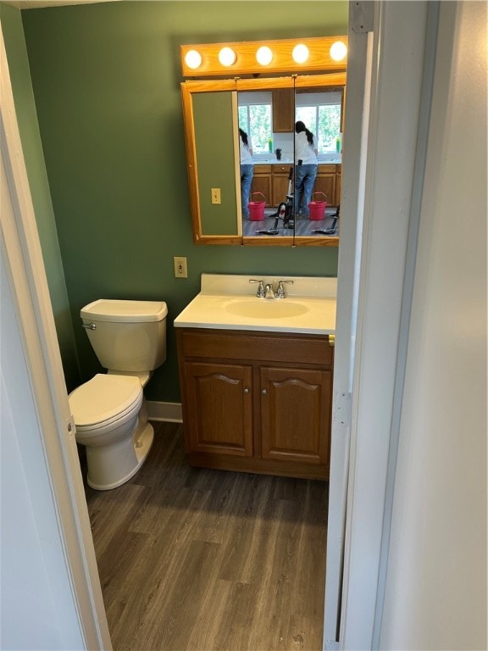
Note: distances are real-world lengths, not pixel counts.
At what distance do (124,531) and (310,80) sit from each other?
2.17 m

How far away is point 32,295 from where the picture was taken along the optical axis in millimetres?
1078

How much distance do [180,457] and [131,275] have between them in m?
1.05

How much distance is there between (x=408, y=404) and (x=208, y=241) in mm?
1698

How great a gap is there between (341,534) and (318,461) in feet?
3.33

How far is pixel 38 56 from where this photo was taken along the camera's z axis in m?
2.31

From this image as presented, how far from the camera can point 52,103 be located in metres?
2.38

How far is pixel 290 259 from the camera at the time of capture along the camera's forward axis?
242 centimetres

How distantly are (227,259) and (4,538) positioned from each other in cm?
164

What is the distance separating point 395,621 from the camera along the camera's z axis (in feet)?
3.37

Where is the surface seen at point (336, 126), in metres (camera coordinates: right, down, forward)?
(0.42, -0.91, 2.13)

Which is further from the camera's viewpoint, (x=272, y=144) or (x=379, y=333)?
(x=272, y=144)

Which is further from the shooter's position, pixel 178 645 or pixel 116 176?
pixel 116 176

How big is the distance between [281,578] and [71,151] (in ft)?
7.42

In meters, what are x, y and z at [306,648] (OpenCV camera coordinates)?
(0.21, 1.09, 1.57)

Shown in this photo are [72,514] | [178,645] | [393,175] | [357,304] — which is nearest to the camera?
[393,175]

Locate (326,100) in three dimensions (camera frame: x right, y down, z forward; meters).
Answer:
(0.37, -1.01, 2.11)

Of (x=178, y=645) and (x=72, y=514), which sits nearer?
(x=72, y=514)

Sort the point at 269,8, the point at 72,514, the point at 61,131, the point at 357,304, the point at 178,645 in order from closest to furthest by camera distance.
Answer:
the point at 357,304 → the point at 72,514 → the point at 178,645 → the point at 269,8 → the point at 61,131

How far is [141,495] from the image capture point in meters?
2.30

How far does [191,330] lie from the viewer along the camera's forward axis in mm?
2164

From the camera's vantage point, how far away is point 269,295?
7.93ft

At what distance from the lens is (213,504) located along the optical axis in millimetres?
2232
